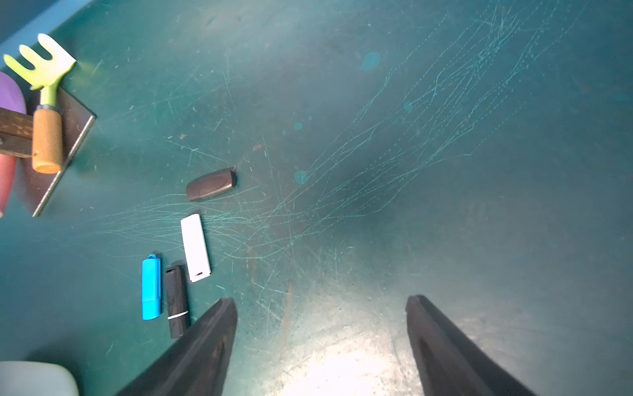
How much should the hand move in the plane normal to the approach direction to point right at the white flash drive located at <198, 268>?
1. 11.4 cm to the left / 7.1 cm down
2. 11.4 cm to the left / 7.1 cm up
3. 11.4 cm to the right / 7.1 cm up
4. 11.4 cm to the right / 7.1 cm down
1. 11.4 cm to the left / 7.1 cm down

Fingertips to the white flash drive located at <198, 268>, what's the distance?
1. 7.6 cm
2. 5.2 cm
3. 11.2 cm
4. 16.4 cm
4. 16.4 cm

